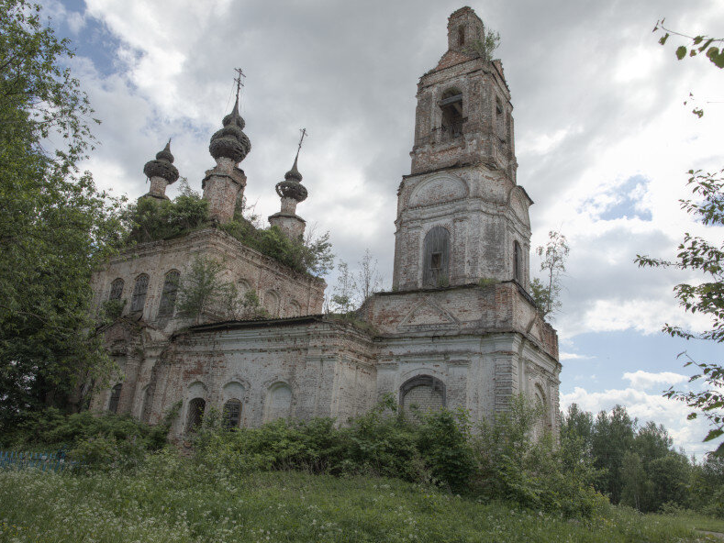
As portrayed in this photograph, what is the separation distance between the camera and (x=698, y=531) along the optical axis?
465 inches

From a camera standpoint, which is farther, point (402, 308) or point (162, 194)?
point (162, 194)

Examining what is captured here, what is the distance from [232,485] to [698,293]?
28.6 feet

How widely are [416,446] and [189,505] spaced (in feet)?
17.1

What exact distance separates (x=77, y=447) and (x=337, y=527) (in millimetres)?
9607

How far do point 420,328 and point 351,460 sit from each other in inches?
186

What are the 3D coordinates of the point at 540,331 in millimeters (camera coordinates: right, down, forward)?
(5636, 1894, 16773)

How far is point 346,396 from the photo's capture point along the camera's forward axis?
48.6 feet

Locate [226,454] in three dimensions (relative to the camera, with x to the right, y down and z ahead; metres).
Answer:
(-2.93, 3.95, 11.34)

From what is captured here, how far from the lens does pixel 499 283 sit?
1476 cm

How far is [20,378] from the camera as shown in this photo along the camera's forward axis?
763 inches

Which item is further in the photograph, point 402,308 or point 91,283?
point 91,283

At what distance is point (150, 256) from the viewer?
22757 mm

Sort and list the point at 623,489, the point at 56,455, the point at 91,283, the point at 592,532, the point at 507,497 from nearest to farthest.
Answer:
the point at 592,532, the point at 507,497, the point at 56,455, the point at 91,283, the point at 623,489

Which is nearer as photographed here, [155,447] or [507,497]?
[507,497]

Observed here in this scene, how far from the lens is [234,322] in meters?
17.0

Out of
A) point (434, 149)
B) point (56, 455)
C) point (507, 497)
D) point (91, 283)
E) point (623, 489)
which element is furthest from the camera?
point (623, 489)

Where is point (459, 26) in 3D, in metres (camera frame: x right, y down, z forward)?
(3.70, -9.34, 20.19)

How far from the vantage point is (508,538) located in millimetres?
8007

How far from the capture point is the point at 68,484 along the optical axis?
9.84 metres

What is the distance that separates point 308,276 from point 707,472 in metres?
21.5

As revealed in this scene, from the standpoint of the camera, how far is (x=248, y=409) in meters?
15.8

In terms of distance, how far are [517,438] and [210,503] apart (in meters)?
6.61
